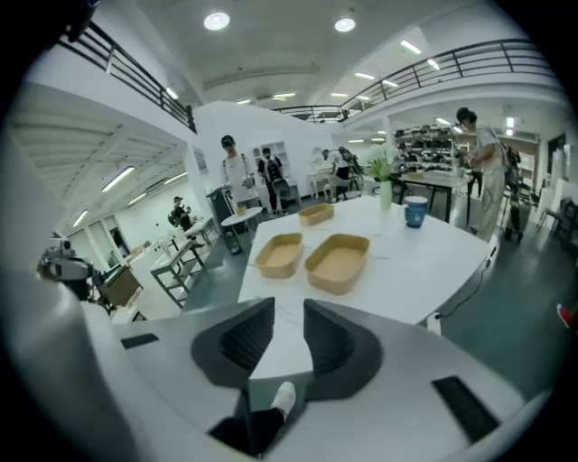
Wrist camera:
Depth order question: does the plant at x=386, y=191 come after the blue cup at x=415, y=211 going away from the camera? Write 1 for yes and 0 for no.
1
